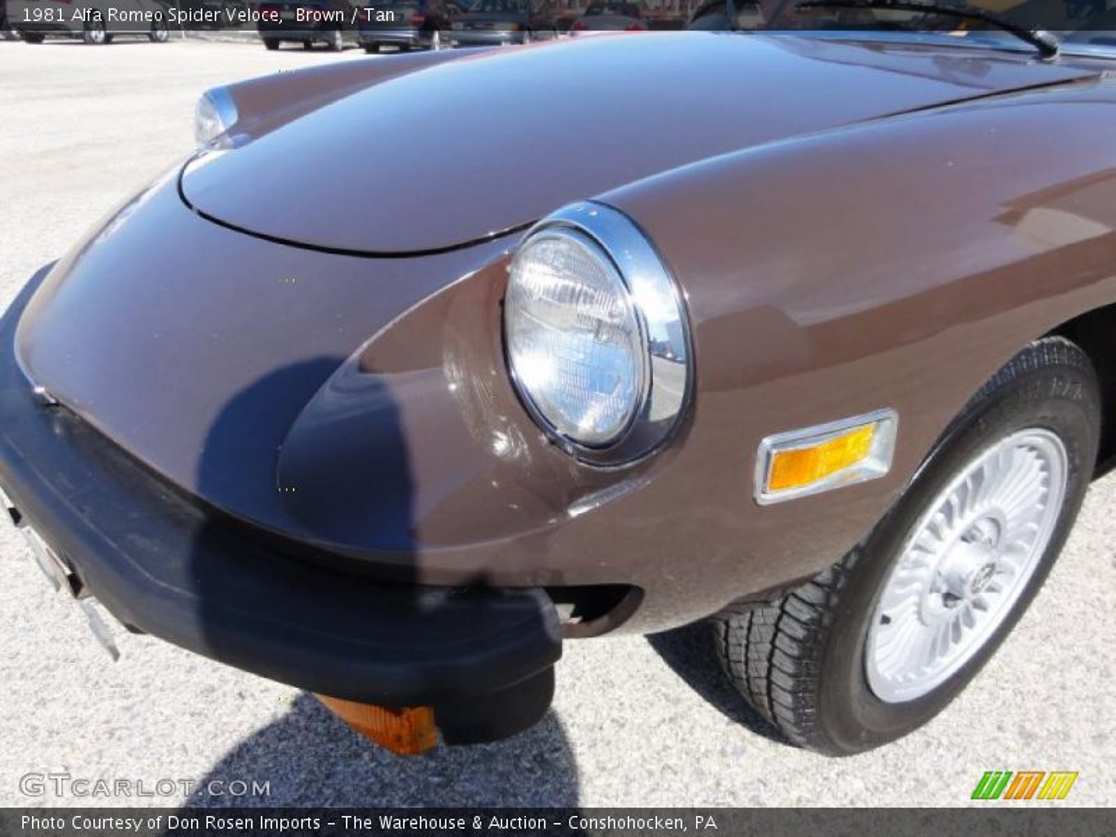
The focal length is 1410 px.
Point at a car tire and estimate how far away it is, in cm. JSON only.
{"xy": [854, 597], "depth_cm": 134.4}
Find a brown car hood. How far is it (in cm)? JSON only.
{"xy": [557, 130], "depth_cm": 150.4}
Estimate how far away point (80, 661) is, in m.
1.641
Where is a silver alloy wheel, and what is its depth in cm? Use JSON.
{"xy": [966, 565], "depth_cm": 151.9}
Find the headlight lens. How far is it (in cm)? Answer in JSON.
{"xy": [596, 334], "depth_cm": 120.6}
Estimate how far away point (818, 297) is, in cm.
120.1
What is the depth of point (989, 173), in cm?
130.0
